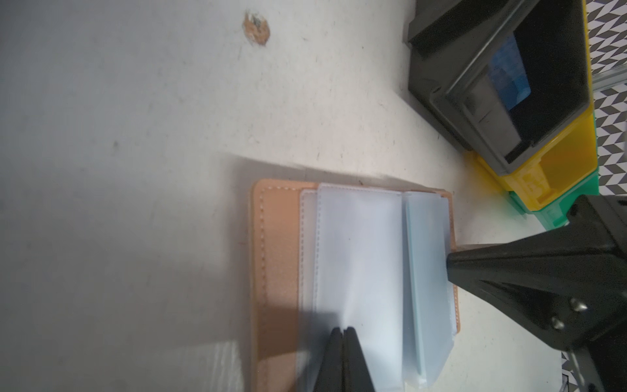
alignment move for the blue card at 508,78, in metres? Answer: 0.120 m to the right / 0.096 m up
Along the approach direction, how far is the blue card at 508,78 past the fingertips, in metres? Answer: About 0.109 m
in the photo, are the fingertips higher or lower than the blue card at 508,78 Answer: Lower
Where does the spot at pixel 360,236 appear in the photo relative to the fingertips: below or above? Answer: Above
